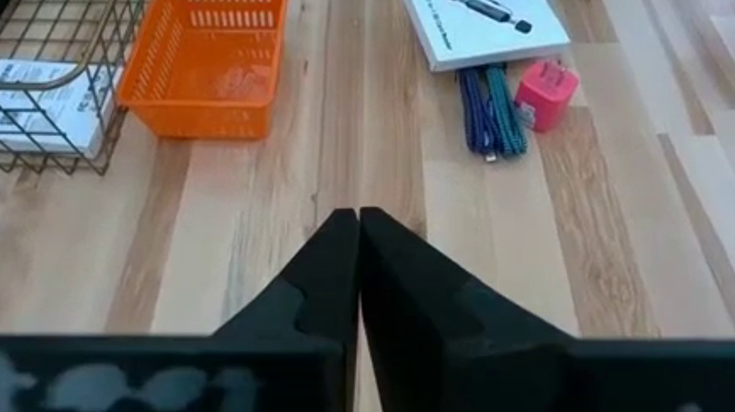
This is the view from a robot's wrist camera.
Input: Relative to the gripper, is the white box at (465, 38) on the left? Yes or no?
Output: no
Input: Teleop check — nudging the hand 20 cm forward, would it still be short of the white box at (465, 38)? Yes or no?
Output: yes
